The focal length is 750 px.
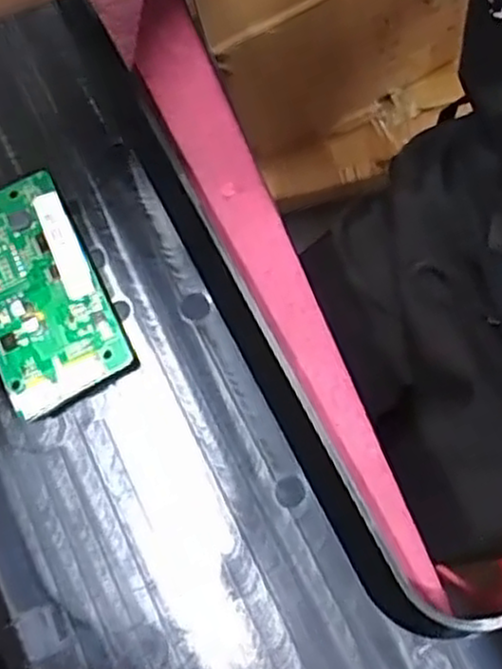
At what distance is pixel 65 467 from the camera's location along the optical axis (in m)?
0.30

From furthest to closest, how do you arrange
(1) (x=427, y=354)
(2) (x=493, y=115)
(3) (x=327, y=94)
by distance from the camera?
(3) (x=327, y=94) > (1) (x=427, y=354) > (2) (x=493, y=115)

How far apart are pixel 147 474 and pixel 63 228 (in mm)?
107

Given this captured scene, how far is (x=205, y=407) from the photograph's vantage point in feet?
0.98

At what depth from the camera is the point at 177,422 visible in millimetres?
299

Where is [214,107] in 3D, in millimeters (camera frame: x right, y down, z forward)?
(-17, -103, 332)

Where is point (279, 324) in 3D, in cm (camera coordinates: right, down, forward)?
(1.2, -0.5, 31.0)

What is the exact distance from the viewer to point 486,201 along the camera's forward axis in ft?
1.56

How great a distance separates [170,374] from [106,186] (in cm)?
8.9

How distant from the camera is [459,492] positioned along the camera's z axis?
0.46m

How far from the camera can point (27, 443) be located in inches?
12.05

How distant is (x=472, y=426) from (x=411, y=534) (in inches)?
7.46

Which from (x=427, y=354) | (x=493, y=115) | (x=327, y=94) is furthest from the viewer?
(x=327, y=94)

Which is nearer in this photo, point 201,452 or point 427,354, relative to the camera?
point 201,452

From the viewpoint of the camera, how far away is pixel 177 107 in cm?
33.5

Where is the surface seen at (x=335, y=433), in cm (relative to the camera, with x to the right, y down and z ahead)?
(3.3, 3.8, 29.8)

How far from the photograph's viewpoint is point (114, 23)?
0.34 metres

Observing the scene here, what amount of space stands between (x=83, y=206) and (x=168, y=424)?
10.2 cm

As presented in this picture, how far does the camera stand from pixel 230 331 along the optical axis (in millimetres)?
307

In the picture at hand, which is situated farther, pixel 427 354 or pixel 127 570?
pixel 427 354

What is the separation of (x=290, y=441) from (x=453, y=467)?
0.20m

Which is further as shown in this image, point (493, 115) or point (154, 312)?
point (493, 115)

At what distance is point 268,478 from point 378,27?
1.919 feet
